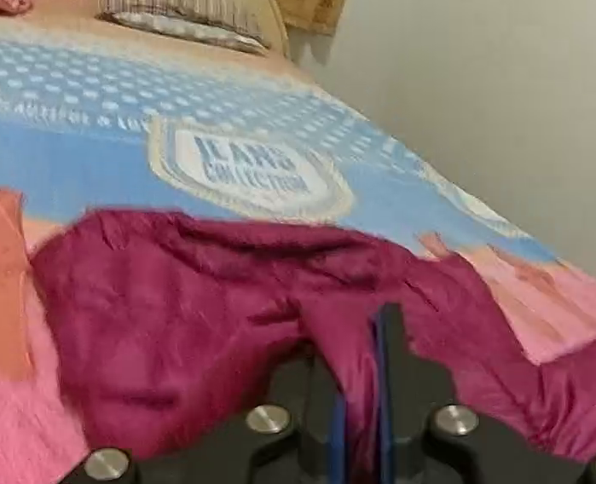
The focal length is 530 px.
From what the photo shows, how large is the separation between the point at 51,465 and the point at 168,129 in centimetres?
64.3

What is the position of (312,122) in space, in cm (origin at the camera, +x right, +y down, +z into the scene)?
(3.0, -26.5, 114.0)

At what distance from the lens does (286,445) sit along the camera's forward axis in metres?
0.083

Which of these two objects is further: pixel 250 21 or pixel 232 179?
pixel 250 21

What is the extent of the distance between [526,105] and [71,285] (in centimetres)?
174.7

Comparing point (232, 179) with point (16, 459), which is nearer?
point (16, 459)

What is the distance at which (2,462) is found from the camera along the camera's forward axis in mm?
263

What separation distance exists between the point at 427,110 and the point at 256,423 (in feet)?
7.370

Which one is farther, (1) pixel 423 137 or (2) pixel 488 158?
(1) pixel 423 137

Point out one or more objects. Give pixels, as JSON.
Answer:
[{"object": "maroon garment", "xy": [171, 327]}]

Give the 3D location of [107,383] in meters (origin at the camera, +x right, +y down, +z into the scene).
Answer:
(-0.119, 0.089, 0.301)

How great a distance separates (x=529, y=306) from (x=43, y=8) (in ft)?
4.971

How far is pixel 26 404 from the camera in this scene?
298mm

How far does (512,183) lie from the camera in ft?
5.897

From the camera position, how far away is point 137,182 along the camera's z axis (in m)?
0.633

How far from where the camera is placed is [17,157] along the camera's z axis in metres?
0.571

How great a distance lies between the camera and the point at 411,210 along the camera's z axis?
0.846 metres

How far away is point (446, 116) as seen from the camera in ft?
6.801
